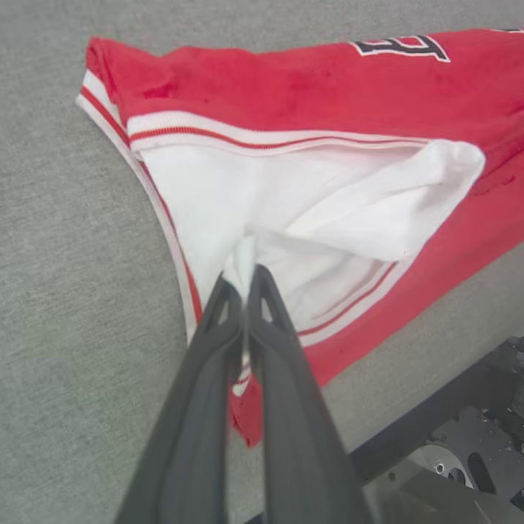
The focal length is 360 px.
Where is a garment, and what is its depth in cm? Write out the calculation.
Pixel: (474, 86)
Edges: (376, 39), (385, 338)
Span in pixels = √((385 - 376)² + (338 - 39)²) = 299 px
Physical span ≈ 18.0 cm
Distance from the camera = focal length · physical span / span in pixels = 360 · 18.0 / 299 = 21.7 cm
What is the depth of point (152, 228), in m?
0.168
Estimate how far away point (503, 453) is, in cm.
45.8
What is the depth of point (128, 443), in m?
0.150
